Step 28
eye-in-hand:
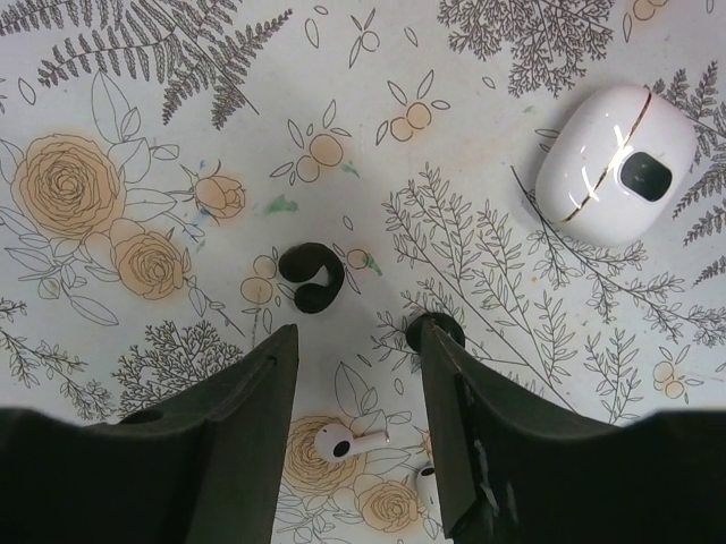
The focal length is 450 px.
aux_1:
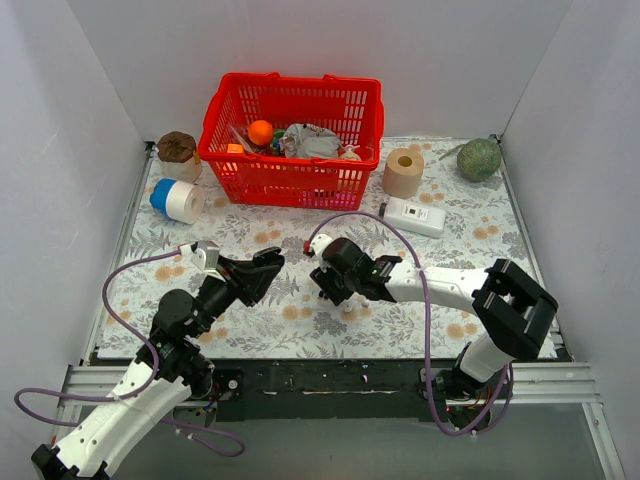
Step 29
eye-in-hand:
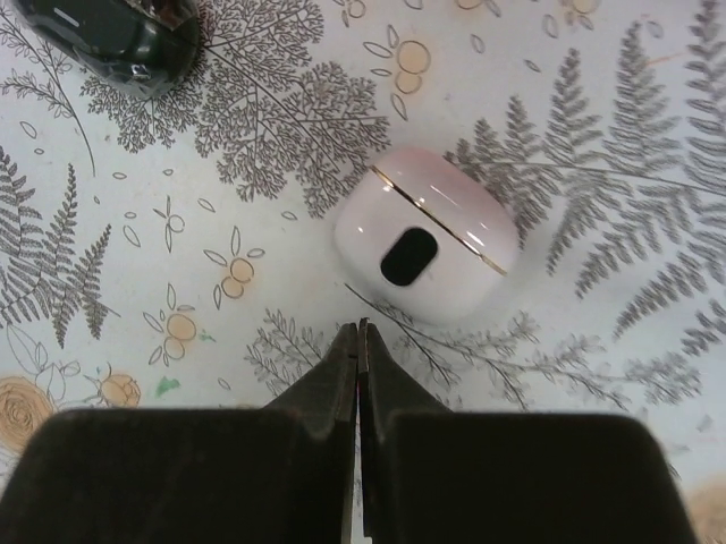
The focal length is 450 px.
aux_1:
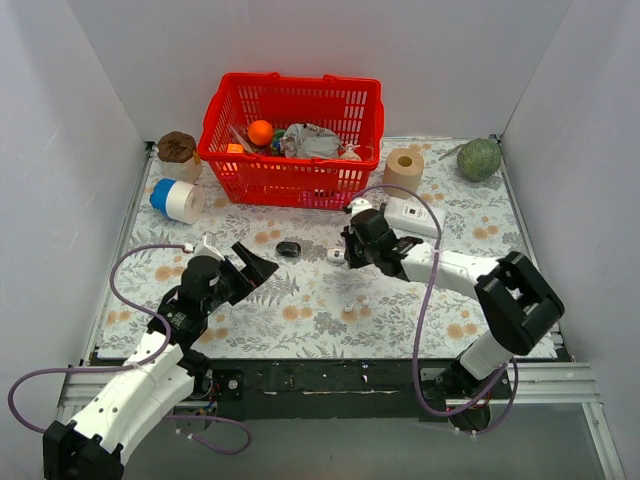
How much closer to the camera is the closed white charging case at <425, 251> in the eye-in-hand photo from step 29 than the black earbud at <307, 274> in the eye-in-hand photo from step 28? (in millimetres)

44 millimetres

